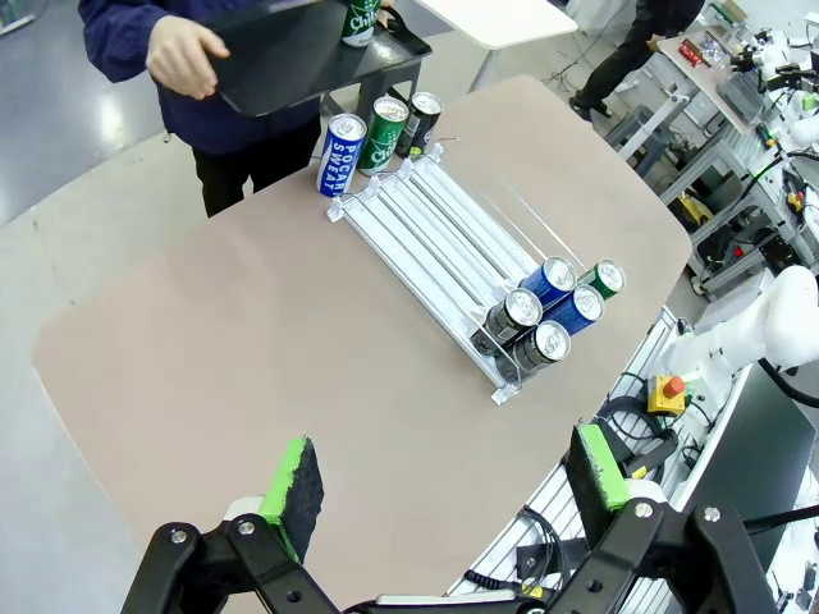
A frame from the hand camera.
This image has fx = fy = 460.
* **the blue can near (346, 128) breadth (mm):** 49
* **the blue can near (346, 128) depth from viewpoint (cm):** 59.5
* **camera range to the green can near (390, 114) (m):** 0.625
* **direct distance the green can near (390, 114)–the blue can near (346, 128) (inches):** 3.0
